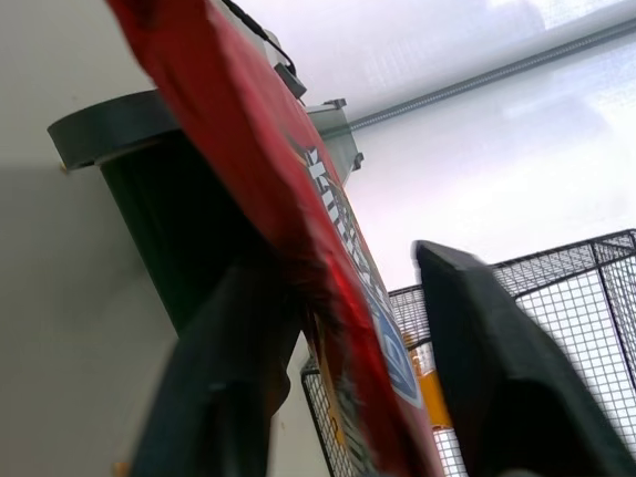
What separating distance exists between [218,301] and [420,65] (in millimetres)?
888

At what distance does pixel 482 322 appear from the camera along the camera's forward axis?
0.07 metres

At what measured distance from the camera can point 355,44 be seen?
849 millimetres

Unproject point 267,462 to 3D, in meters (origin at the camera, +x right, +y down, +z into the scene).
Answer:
(-0.009, 0.041, 0.079)

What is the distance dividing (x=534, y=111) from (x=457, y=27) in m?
0.23

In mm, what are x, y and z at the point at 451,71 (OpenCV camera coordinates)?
(263, -331, 858)

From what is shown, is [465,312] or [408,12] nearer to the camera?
[465,312]

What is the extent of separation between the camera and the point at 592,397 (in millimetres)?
72

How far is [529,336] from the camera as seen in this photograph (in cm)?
7.1

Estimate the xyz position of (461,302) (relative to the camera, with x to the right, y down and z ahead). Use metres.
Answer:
(0.025, 0.011, 0.078)

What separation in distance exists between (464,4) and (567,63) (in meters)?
0.23

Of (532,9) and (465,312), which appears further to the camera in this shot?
(532,9)

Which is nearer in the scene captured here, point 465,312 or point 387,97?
point 465,312

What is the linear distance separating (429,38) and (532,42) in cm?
19.5

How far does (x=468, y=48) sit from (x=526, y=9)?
120 millimetres

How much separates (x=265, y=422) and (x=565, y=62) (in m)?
0.97

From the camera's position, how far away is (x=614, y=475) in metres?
0.06

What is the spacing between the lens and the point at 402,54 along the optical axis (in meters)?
0.85

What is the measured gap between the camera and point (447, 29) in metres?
0.83

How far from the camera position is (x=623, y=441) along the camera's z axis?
2.65 inches

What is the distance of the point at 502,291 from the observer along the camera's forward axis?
7.8 cm
